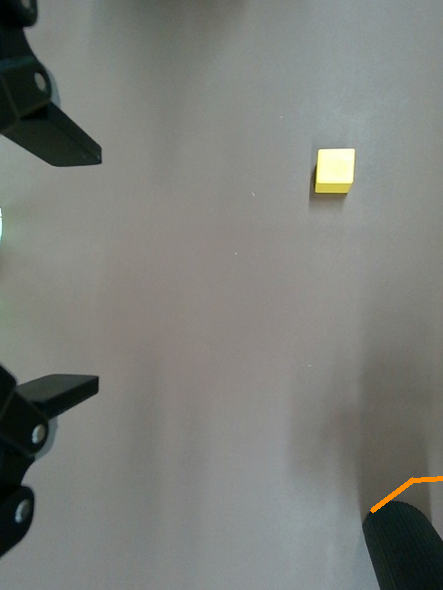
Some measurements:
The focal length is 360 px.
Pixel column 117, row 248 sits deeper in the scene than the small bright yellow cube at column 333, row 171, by 4 inches.
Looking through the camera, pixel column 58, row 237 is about 25 inches away.
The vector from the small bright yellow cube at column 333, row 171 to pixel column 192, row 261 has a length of 10 inches.
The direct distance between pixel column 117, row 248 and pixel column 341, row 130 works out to 16 inches.
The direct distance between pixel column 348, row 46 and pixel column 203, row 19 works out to 10 inches.
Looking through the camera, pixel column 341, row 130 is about 22 inches away.
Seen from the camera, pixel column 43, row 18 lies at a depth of 26 inches.
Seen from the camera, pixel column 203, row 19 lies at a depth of 24 inches.
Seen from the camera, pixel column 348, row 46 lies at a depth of 22 inches.
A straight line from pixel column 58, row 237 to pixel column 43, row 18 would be 16 inches long.
